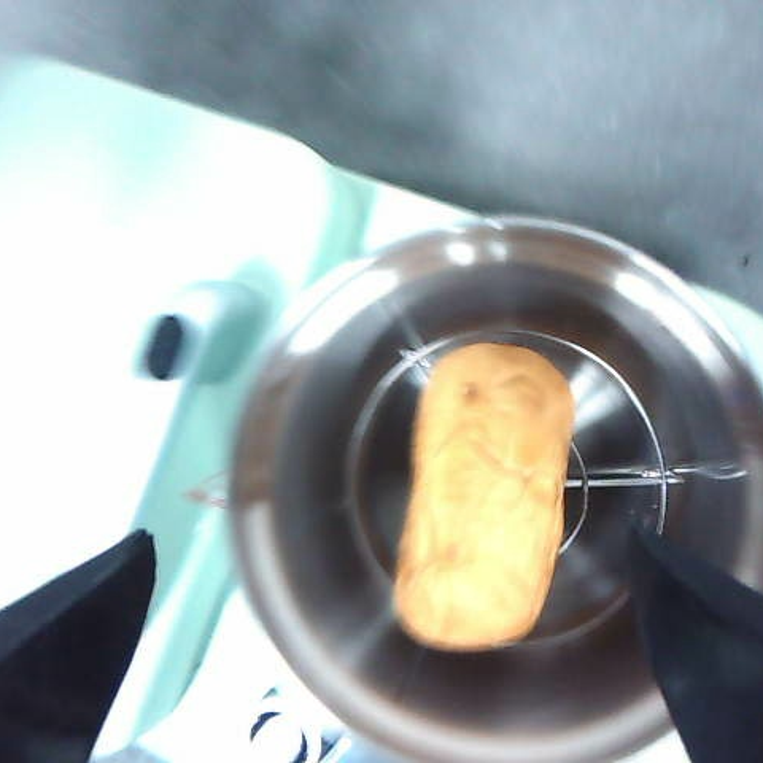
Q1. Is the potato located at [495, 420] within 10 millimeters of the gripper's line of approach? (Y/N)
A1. N

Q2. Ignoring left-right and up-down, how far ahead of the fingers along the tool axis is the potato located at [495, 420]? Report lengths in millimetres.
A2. 78

